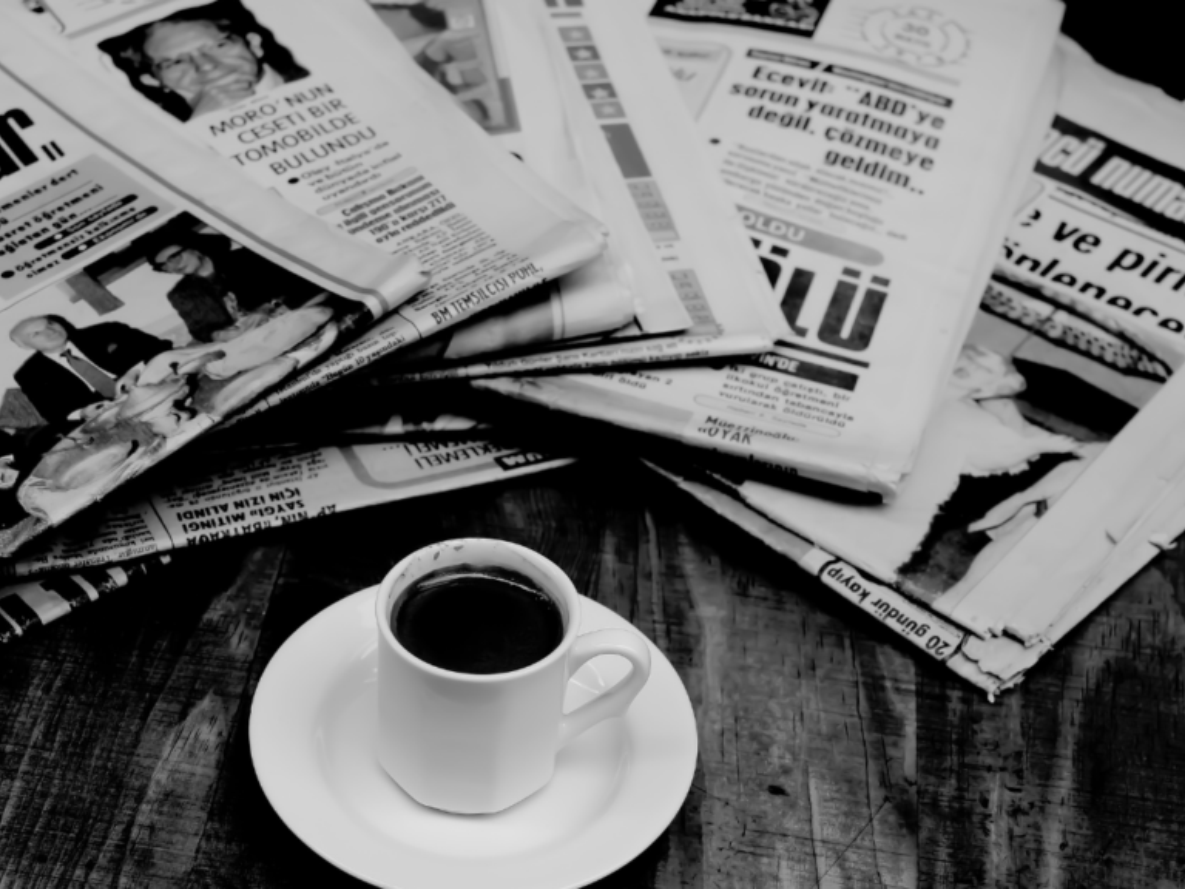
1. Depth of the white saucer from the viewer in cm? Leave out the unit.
43.6
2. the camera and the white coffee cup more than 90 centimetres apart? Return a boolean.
false
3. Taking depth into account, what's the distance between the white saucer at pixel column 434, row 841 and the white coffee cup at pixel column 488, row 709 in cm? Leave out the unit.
4.3
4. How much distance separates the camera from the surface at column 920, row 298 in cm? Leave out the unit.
61.6
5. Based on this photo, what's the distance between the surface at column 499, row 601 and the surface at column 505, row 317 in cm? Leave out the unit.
15.5
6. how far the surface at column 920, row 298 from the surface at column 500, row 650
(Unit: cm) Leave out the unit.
26.3
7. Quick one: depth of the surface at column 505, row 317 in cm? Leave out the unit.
57.2
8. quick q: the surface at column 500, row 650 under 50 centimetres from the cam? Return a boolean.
true
